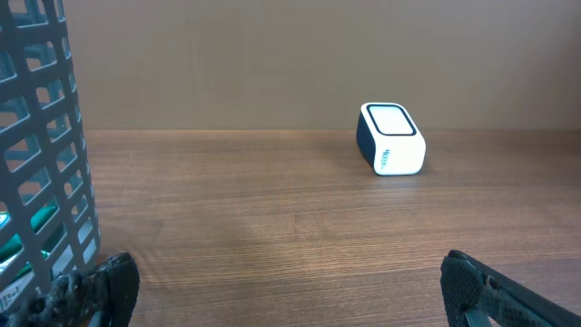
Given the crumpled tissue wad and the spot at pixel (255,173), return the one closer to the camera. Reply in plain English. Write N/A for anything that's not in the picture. N/A
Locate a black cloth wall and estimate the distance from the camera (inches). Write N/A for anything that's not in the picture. N/A
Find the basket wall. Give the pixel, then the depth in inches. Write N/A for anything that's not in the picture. (41,155), 7.2 in
